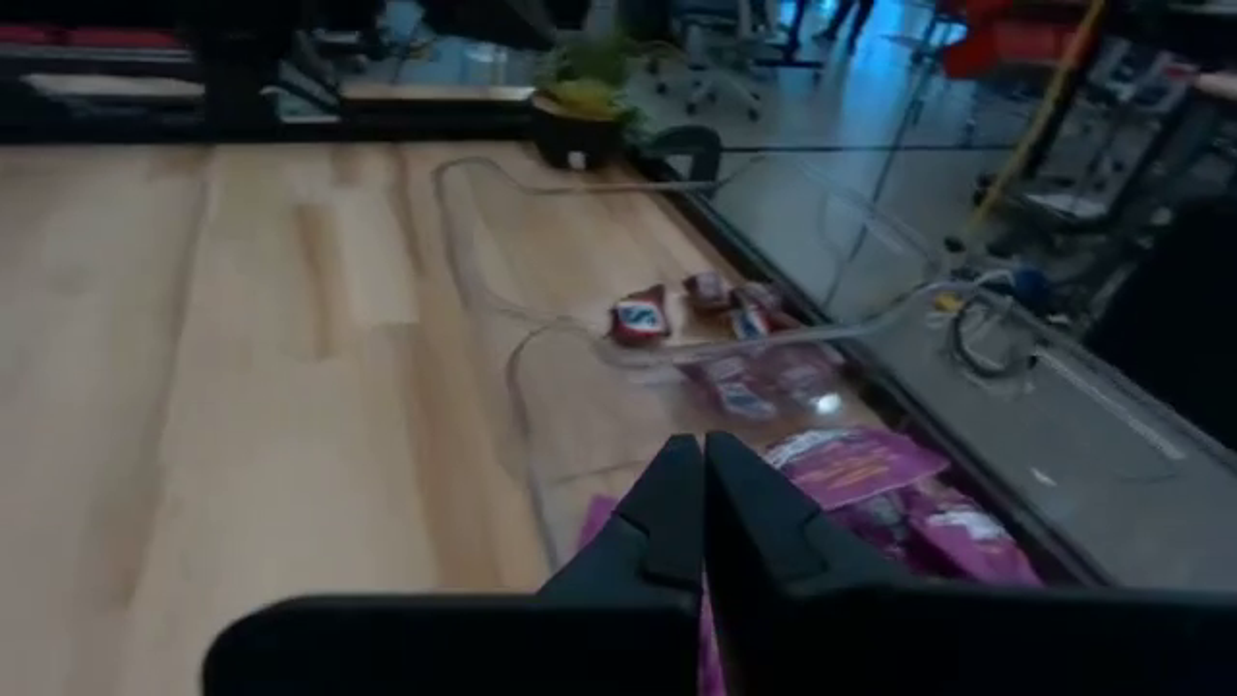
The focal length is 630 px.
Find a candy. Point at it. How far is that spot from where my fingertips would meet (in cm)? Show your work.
Where the fingertips would meet: pixel (685, 460), depth ≈ 10.9 cm
Candy: pixel (638, 312), depth ≈ 40.8 cm
Ahead = object depth - fingertip depth = 40.8 - 10.9 = 29.9 cm
Right of the fingertips ≈ -0.1 cm
Down from the fingertips ≈ -4.5 cm
Total distance = sqrt(ahead^2 + right^2 + down^2) = sqrt(29.9^2 + (-0.1)^2 + (-4.5)^2) = 30.2 cm
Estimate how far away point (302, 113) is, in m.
0.60
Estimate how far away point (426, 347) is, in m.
0.39
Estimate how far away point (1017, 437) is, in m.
0.37
